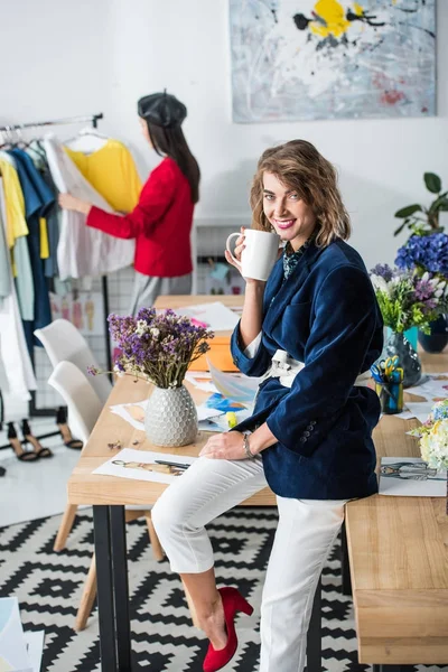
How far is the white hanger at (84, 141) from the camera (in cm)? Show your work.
Endpoints: (65, 144), (108, 139)
Actual size ≈ 20.3 cm
Size in pixels = √((108 − 65)² + (144 − 139)²) = 43 px
Focal length ≈ 960 px
Distance = focal length × actual size / size in pixels = 960 × 20.3 / 43 = 453.2 cm
